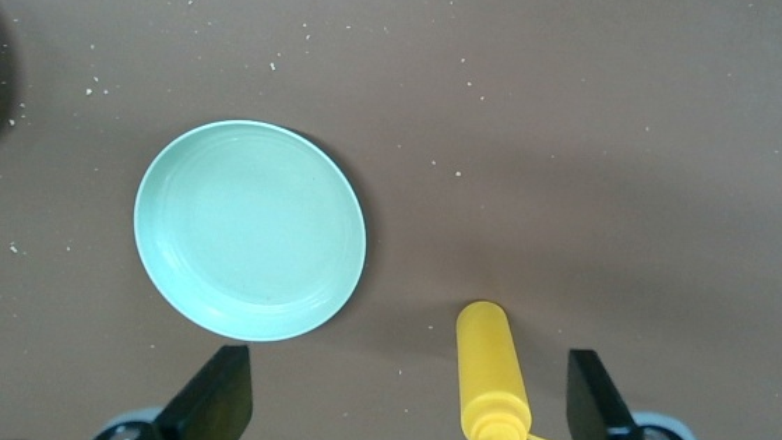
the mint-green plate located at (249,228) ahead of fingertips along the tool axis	12.4 in
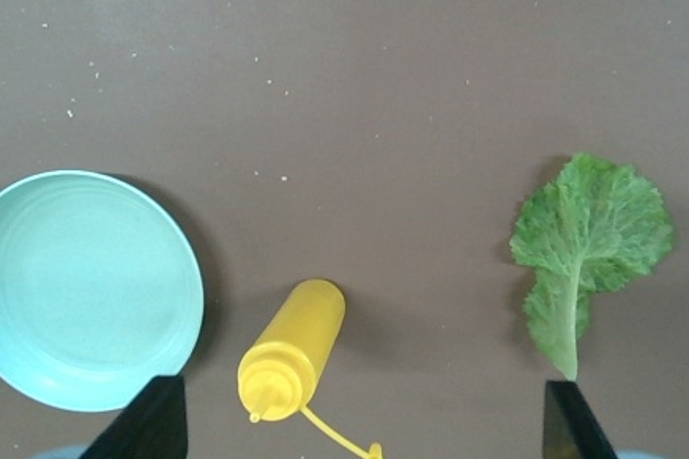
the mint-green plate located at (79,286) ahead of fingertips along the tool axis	13.1 in
